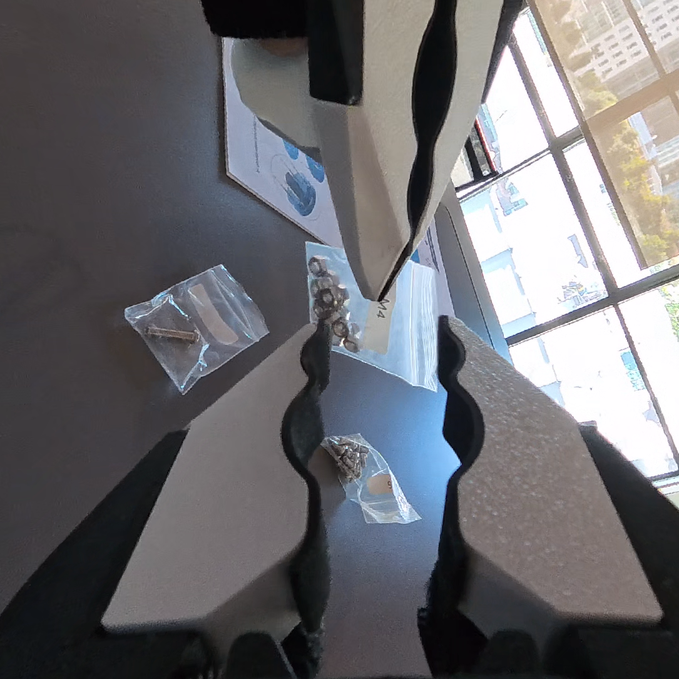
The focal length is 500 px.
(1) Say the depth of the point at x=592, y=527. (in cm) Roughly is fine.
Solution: 7 cm
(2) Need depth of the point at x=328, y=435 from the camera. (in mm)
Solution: 266 mm
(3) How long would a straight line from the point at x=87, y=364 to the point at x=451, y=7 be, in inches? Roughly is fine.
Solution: 6 in
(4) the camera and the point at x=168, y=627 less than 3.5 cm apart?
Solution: no
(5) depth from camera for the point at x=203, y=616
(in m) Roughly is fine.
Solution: 0.06 m
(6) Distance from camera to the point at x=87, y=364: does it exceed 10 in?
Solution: no
